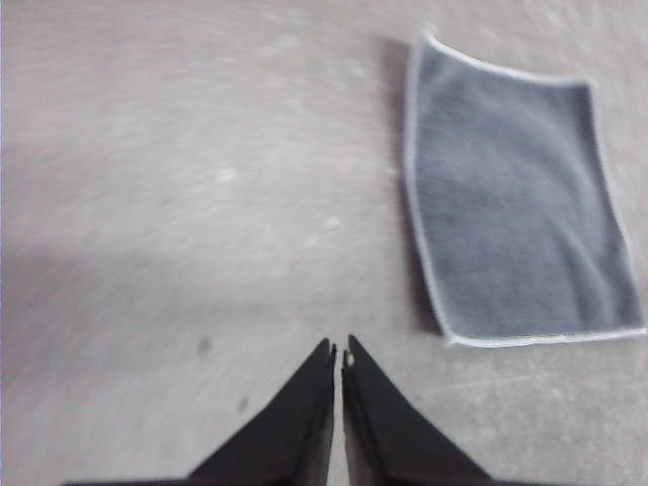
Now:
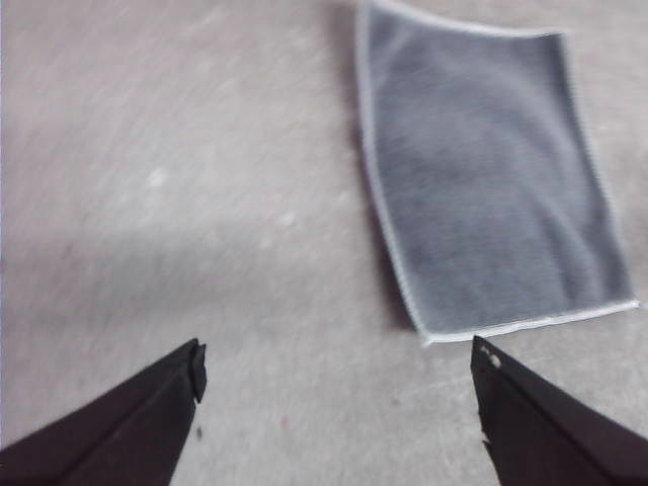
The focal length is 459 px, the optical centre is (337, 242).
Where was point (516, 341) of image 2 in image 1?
[531, 354]
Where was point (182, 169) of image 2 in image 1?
[248, 170]
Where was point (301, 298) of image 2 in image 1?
[340, 292]
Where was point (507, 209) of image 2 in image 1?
[529, 234]
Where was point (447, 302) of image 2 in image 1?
[469, 311]
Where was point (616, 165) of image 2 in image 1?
[632, 205]
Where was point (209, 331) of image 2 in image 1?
[258, 314]
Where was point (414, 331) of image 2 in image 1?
[438, 333]
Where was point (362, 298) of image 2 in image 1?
[394, 299]
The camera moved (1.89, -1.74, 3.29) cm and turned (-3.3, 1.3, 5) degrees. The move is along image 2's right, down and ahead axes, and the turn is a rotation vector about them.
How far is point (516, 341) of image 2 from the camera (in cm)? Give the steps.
Match in image 1: (531, 354)
Lens distortion: small
Corrected for the turn = (531, 354) rotated by (3.3, -1.3, -5) degrees = (524, 309)
Disparity in y = 309 - 341 = -32 px
Pixels from centre = 309 - 242 = 67 px
Depth = (focal length * move down - pixels from centre * move ahead) / disparity = (459 * (-1.74) - 67 * 3.29) / (-32) = (-798.66 - 220.43) / (-32) = -1019.09 / (-32) = 31.8 cm
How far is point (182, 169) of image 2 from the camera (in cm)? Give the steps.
Match in image 1: (248, 170)
Lens distortion: small
Corrected for the turn = (248, 170) rotated by (3.3, -1.3, -5) degrees = (229, 151)
Disparity in x = 229 - 182 = 47 px
Pixels from centre = 229 - 337 = -108 px
Depth = (focal length * move right - pixels from centre * move ahead) / disparity = (459 * 1.89 - (-108) * 3.29) / 47 = (867.51 - (-355.32)) / 47 = 1222.83 / 47 = 26.0 cm
